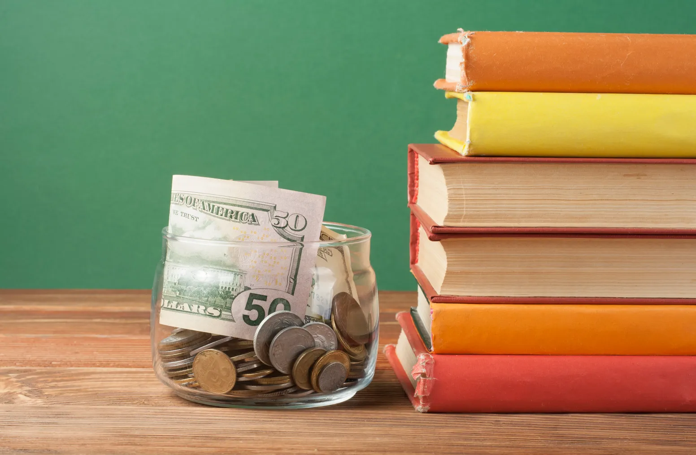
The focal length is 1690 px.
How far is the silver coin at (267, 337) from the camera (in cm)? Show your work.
Edge pixels: (291, 312), (257, 357)
Physical size ~ 2.5 cm
Size in the image = sqrt((291 - 257)**2 + (357 - 312)**2) = 56 px
Distance from the camera = focal length * physical size / size in the image = 1690 * 2.5 / 56 = 75.4 cm
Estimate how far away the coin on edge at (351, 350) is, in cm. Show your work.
Edge pixels: (332, 317), (362, 361)
Physical size ~ 2.5 cm
Size in the image = sqrt((362 - 332)**2 + (361 - 317)**2) = 53 px
Distance from the camera = focal length * physical size / size in the image = 1690 * 2.5 / 53 = 79.7 cm
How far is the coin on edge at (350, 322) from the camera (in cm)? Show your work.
Edge pixels: (337, 293), (360, 344)
Physical size ~ 2.6 cm
Size in the image = sqrt((360 - 337)**2 + (344 - 293)**2) = 56 px
Distance from the camera = focal length * physical size / size in the image = 1690 * 2.6 / 56 = 78.5 cm
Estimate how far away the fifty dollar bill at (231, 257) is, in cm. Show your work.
Edge pixels: (250, 182), (226, 336)
Physical size ~ 7.1 cm
Size in the image = sqrt((250 - 226)**2 + (336 - 182)**2) = 156 px
Distance from the camera = focal length * physical size / size in the image = 1690 * 7.1 / 156 = 76.9 cm
